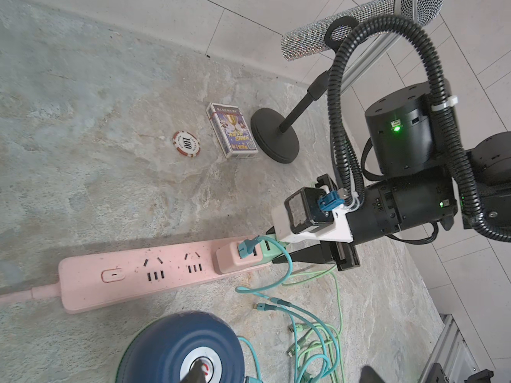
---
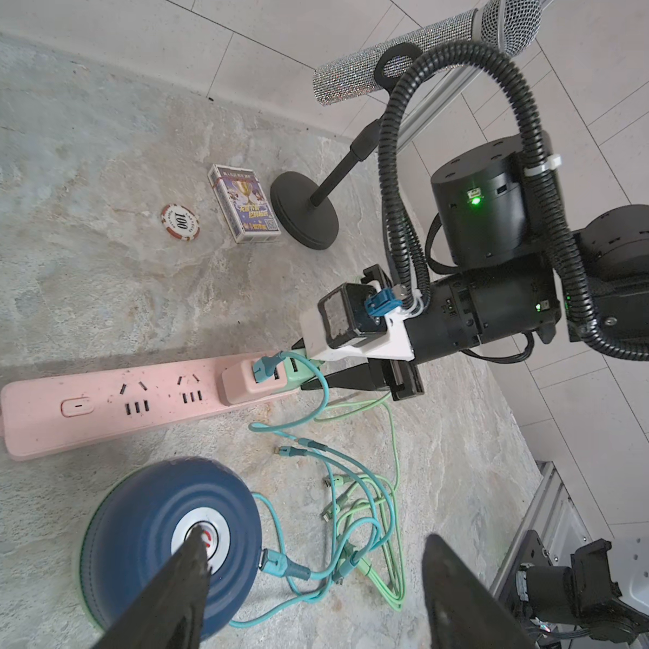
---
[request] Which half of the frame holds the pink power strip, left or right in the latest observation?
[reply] Left
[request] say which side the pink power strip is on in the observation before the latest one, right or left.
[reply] Left
